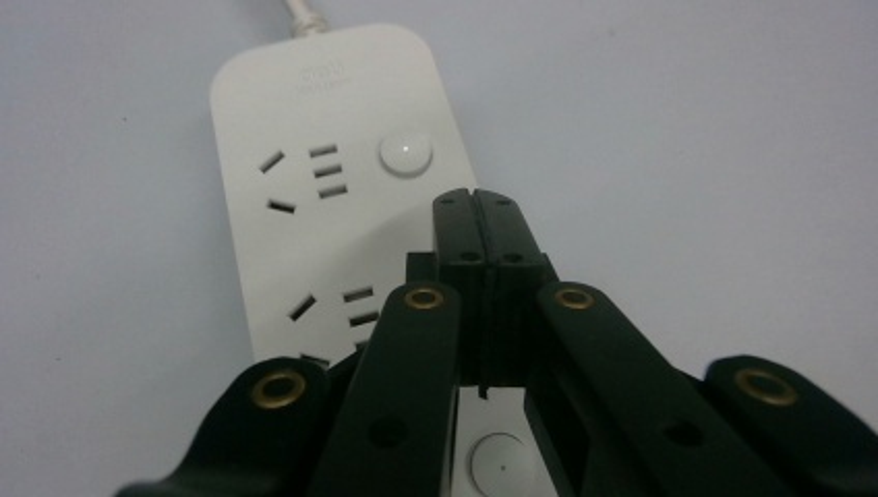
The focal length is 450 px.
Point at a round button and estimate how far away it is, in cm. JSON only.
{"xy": [406, 150], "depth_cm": 12.5}
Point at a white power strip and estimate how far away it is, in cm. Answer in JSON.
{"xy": [342, 152], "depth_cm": 12.5}
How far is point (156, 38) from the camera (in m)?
0.169
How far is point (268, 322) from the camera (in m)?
0.112
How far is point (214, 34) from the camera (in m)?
0.171
